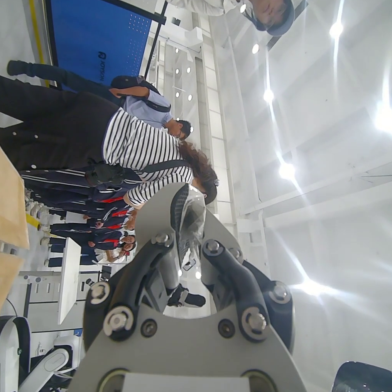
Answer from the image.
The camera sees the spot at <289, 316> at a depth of 2.6 in.
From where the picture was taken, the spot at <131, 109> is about 65.1 in away.
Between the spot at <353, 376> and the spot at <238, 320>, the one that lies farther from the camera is the spot at <353, 376>.
